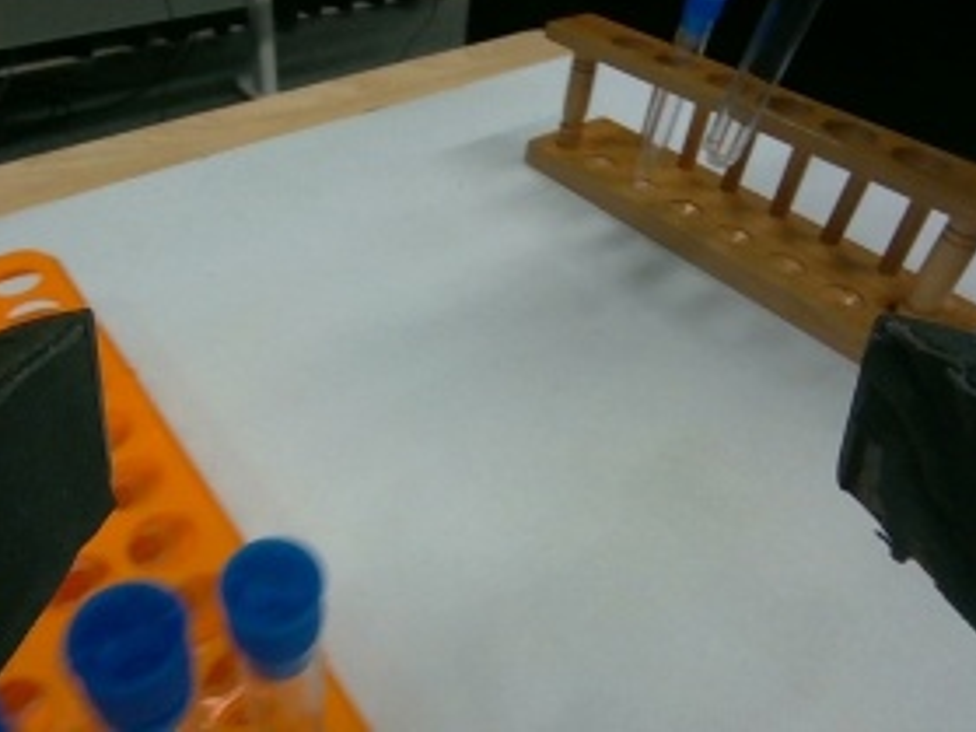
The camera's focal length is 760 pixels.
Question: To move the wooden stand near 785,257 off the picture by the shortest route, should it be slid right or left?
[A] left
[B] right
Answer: [B]

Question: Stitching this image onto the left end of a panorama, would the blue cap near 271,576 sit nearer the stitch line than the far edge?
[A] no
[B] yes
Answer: [A]

